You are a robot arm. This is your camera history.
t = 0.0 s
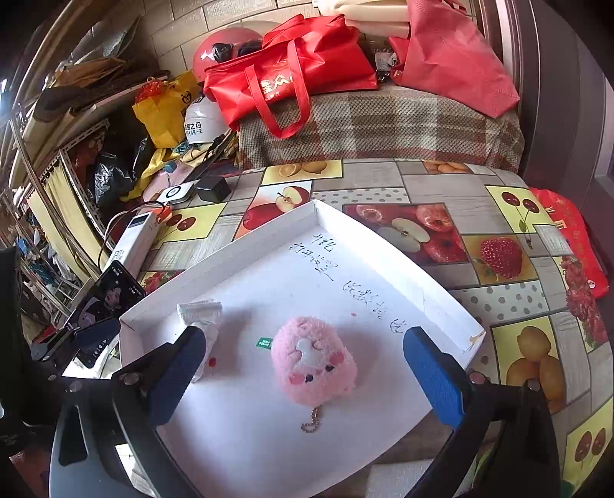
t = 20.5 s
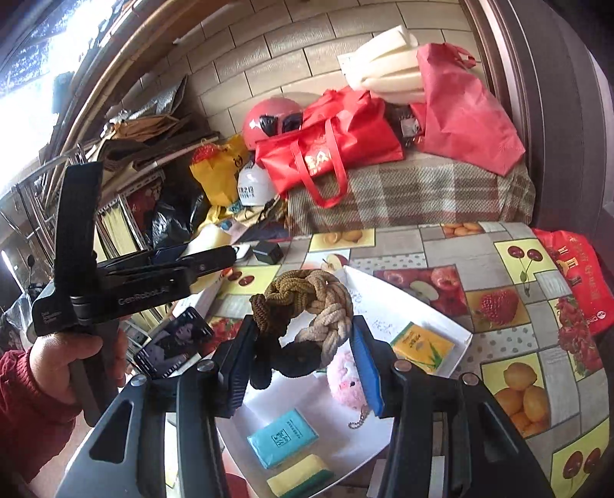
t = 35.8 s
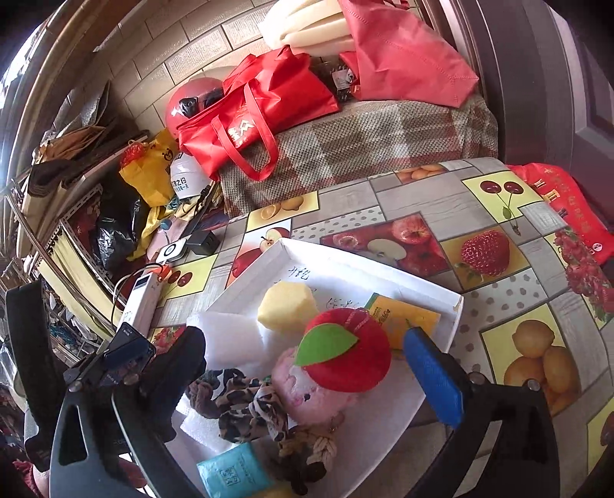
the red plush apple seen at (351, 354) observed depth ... 14.2 cm
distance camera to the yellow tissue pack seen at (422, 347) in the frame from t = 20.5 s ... 24.6 cm
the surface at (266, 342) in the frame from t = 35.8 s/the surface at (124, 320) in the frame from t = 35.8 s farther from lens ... the surface at (124, 320) in the frame from t = 35.8 s
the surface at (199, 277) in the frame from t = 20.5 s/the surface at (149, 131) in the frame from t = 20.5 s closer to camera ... the surface at (199, 277) in the frame from t = 20.5 s
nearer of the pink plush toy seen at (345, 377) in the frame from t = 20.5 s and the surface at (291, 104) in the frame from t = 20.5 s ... the pink plush toy seen at (345, 377) in the frame from t = 20.5 s
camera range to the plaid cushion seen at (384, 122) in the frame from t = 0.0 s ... 43.8 cm
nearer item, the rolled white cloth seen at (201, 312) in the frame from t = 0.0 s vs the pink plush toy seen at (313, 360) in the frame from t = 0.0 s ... the pink plush toy
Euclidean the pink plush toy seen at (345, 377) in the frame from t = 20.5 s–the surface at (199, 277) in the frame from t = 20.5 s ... 18.7 cm
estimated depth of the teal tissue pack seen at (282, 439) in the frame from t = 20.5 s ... 20.3 cm
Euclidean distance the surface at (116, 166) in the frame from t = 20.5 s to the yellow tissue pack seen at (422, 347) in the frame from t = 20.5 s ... 92.6 cm
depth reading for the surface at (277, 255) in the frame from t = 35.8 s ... 32.8 cm
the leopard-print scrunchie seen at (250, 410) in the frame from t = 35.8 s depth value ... 15.7 cm
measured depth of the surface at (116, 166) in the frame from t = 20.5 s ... 55.7 cm
